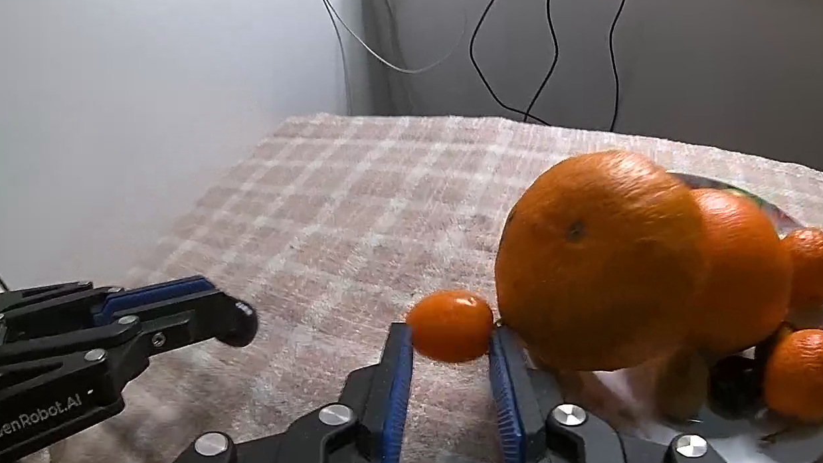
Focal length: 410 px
If the dark fruit @ (736, 382) stays put and the big orange @ (597, 260) is nudged sideways toward it, is the big orange @ (597, 260) nudged right or left?
Answer:
right
Seen from the reverse side of a transparent slide of this photo, which side of the dark fruit @ (736, 382) is the big orange @ (597, 260) on: left or right?
Answer:
right
With the gripper at the image centre, which of its sides is more likely to bump the kiwi, right or left?
Answer:
right
To spot the kiwi near the beginning of an edge-to-edge sweep of the photo, should the sweep begin at the left or right edge?
Answer:
right
